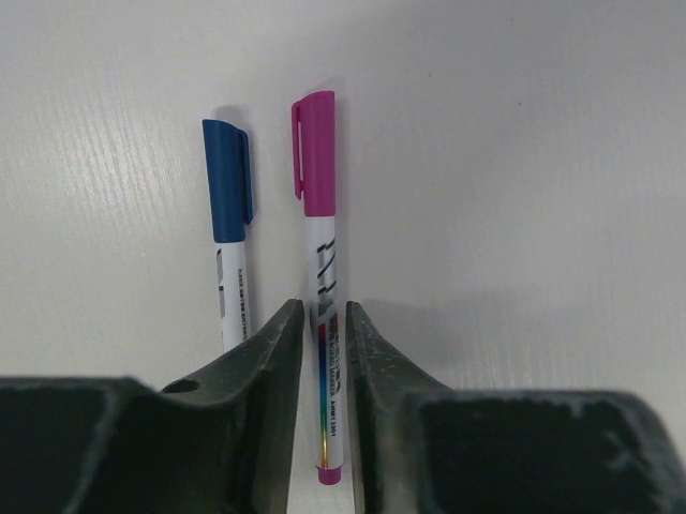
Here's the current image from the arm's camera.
Aligning the TCP with the magenta cap at pixel x=313, y=115 requires a shift to the left.
To grasp the blue cap at pixel x=227, y=154, the jaws have to slide left.
Seen from the camera, the magenta cap at pixel x=313, y=115 lies at a depth of 13.5 centimeters.
